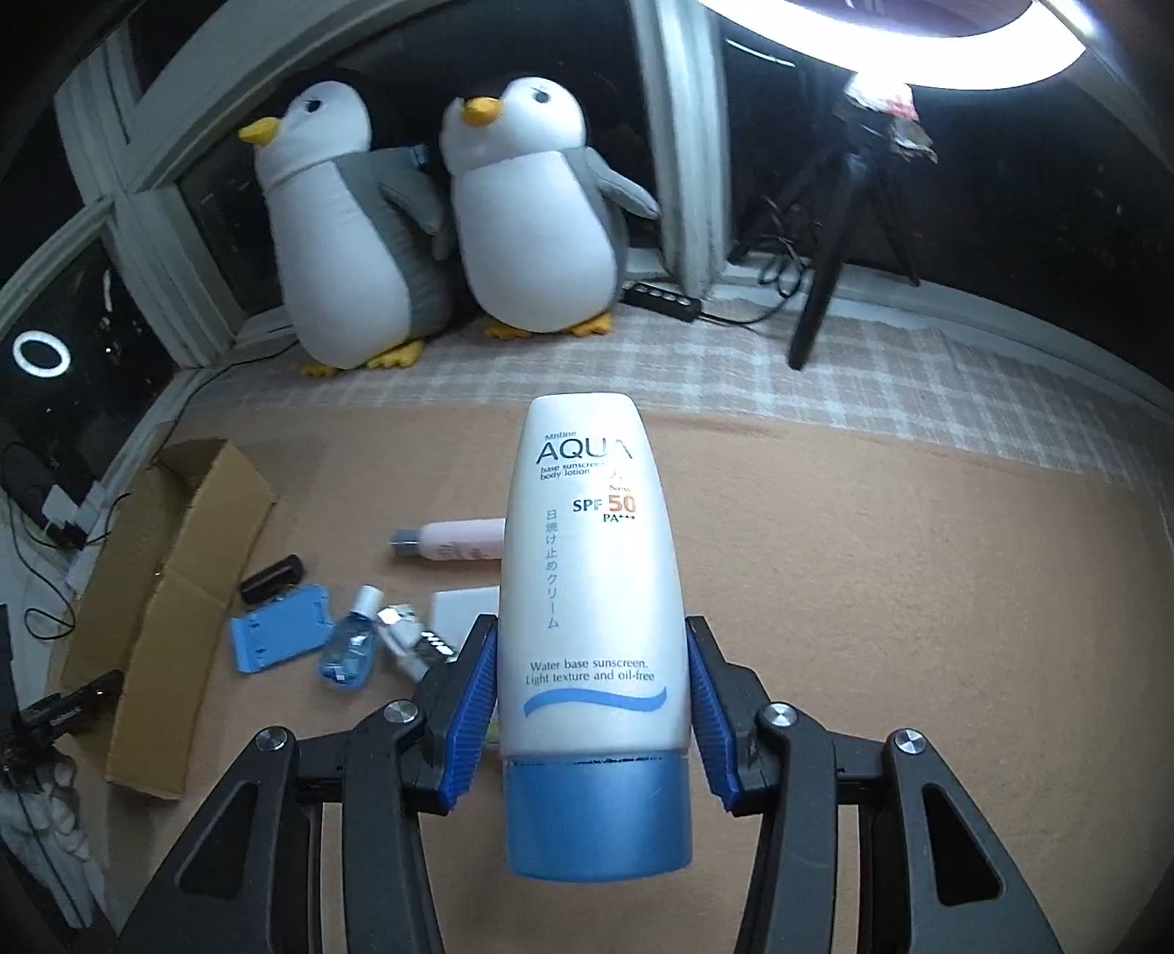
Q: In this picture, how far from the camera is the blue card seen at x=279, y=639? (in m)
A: About 0.21 meters.
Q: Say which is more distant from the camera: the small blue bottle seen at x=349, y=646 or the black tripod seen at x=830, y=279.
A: The black tripod.
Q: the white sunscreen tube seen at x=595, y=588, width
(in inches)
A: About 2 inches.
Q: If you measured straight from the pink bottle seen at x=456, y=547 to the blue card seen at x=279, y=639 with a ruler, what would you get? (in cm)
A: About 13 centimeters.
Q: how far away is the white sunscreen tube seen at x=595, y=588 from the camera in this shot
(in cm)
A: About 10 centimeters.
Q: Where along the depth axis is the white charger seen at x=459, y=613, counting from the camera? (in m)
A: About 0.19 meters.
